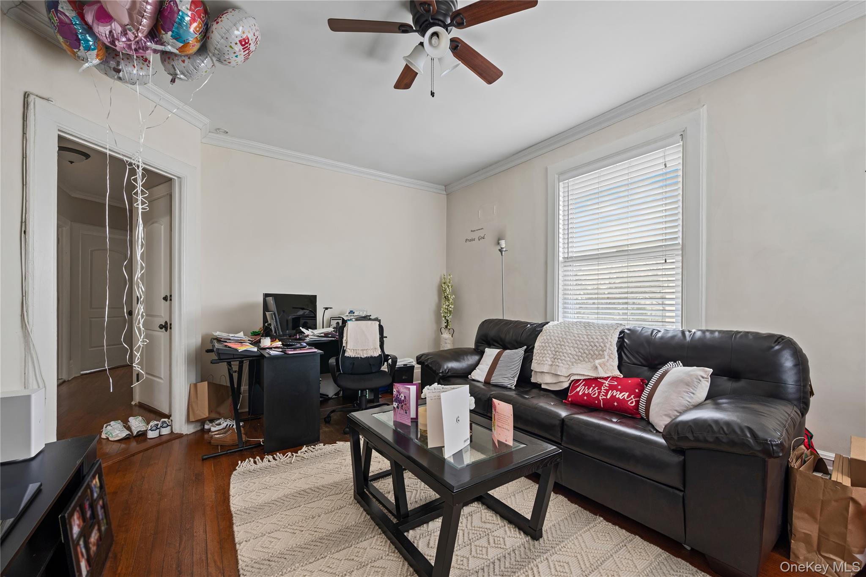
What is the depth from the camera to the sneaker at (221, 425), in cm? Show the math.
Edges: (204, 428), (235, 421)
Real span parallel to the image plane ~ 26.7 cm
Span in the image = sqrt((235 - 204)**2 + (428 - 421)**2) = 32 px
Focal length ~ 340 px
Distance = focal length * real span / span in the image = 340 * 26.7 / 32 = 283.7 cm
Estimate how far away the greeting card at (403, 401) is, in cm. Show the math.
Edges: (407, 383), (405, 424)
Real span parallel to the image plane ~ 21.5 cm
Span in the image = sqrt((407 - 405)**2 + (424 - 383)**2) = 41 px
Distance = focal length * real span / span in the image = 340 * 21.5 / 41 = 178.3 cm
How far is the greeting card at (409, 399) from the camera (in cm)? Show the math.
Edges: (404, 382), (404, 422)
Real span parallel to the image plane ~ 21.1 cm
Span in the image = 422 - 382 = 40 px
Distance = focal length * real span / span in the image = 340 * 21.1 / 40 = 179.4 cm
